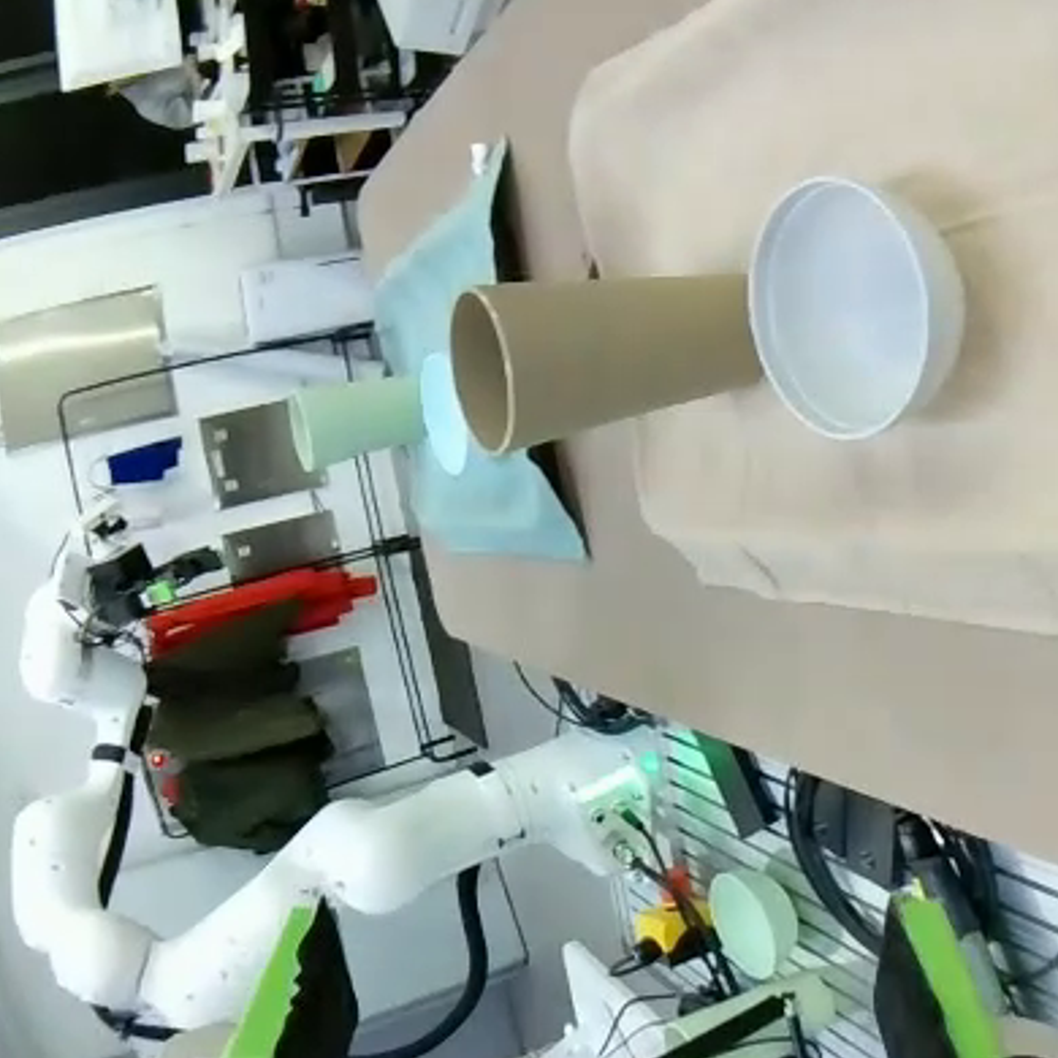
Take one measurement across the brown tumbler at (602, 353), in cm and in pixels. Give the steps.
Physical size ≈ 7.4 cm
Opposite edges: (589, 279), (615, 421)
Size in the image = sqrt((615 - 589)^2 + (421 - 279)^2) = 144 px
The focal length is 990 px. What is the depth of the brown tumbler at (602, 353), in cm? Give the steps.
Distance = focal length * physical size / size in the image = 990 * 7.4 / 144 = 50.9 cm
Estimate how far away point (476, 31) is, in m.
2.426
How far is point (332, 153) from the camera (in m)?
3.348
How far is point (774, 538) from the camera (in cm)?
54.6
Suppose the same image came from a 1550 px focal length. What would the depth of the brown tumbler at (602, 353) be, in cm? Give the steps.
Distance = focal length * physical size / size in the image = 1550 * 7.4 / 144 = 79.7 cm
